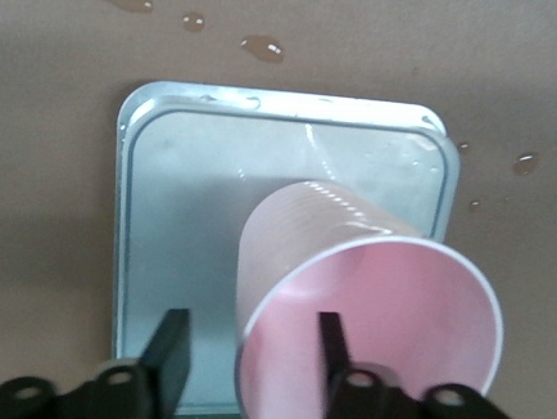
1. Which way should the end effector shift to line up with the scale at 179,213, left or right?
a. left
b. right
a
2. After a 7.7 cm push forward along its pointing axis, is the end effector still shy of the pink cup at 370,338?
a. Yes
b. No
b
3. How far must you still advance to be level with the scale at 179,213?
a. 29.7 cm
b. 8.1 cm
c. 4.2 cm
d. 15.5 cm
c
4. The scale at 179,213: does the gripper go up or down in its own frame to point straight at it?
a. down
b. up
b
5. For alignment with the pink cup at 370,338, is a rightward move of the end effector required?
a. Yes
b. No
a
